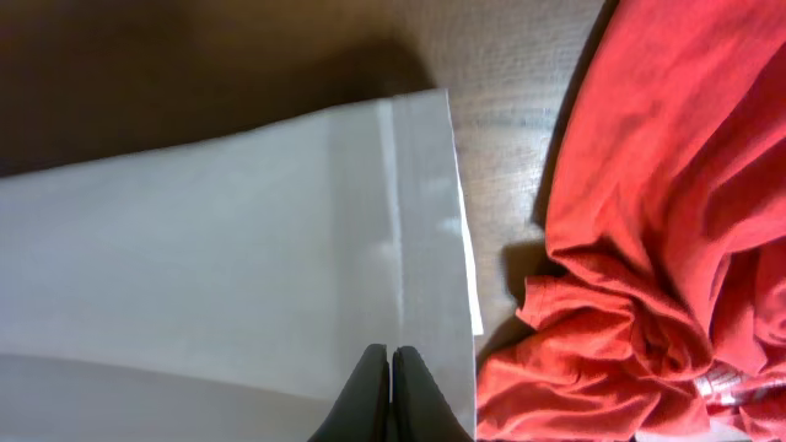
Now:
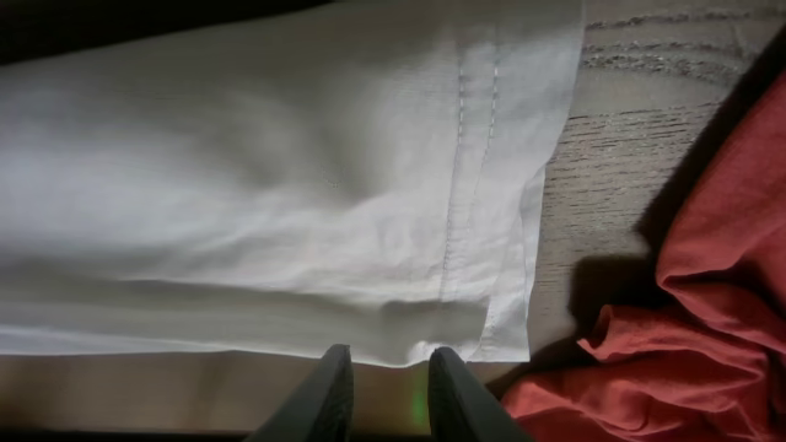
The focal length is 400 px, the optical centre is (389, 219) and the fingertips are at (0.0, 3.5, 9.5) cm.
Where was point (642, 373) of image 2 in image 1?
[562, 330]
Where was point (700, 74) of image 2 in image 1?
[532, 123]
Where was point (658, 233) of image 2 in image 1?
[546, 223]
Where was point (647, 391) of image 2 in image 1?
[570, 346]
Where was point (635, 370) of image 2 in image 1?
[557, 328]
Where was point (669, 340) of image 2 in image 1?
[567, 296]
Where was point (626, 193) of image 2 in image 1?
[517, 196]
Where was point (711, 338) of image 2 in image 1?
[592, 291]
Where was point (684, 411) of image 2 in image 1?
[605, 364]
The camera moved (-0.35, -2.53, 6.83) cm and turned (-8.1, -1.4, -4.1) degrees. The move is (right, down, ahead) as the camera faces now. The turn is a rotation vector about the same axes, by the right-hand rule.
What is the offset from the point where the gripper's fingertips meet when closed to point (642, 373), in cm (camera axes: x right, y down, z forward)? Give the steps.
In image 1: (562, 330)
Lens distortion: small
Corrected for the turn = (562, 330) rotated by (8.1, 1.4, 4.1) degrees = (562, 284)
Disparity in y = 284 - 373 = -89 px
Pixels from centre = 284 - 219 = 65 px
Depth = (focal length × move down - pixels from centre × move ahead) / disparity = (400 × (-2.53) - 65 × 6.83) / (-89) = (-1012 - 443.95) / (-89) = -1455.95 / (-89) = 16.4 cm
Right of the camera ≈ 10.6 cm
Down from the camera ≈ 6.4 cm
From the fingertips = (right, down, depth) - fingertips = (10.6, 6.4, 16.4) - (0.0, 3.5, 9.5) = (10.6, 2.9, 6.9) cm
Between the fingers? no
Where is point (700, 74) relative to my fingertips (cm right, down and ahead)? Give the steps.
In image 1: (532, 123)
Lens distortion: small
Corrected for the turn = (532, 123) rotated by (8.1, 1.4, 4.1) degrees = (559, 71)
Disparity in x = 559 - 700 = -141 px
Pixels from centre = 559 - 389 = 170 px
Depth = (focal length × move right - pixels from centre × move ahead) / disparity = (400 × (-0.35) - 170 × 6.83) / (-141) = (-140 - 1161.1) / (-141) = -1301.1 / (-141) = 9.2 cm
Right of the camera = (x - centre x) × depth / focal length = (700 - 389) × 9.2 / 400 = 7.2 cm
Down from the camera = (y - centre y) × depth / focal length = (74 - 219) × 9.2 / 400 = -3.3 cm
From the fingertips = (right, down, depth) - fingertips = (7.2, -3.3, 9.2) - (0.0, 3.5, 9.5) = (7.2, -6.8, -0.3) cm
Between the fingers? no
